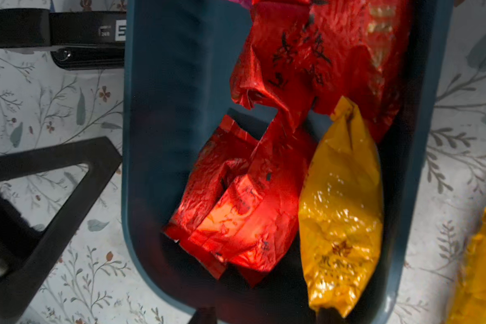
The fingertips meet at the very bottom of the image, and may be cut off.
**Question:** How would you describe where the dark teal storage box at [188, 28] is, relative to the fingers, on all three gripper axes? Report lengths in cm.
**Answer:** 6.0 to the left, 7.9 up and 15.7 forward

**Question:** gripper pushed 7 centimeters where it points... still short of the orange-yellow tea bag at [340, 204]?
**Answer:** no

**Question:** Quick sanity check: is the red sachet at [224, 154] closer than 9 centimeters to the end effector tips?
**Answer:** no

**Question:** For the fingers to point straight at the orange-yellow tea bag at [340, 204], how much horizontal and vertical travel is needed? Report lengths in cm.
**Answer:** 3.4 to the right and 0.9 up

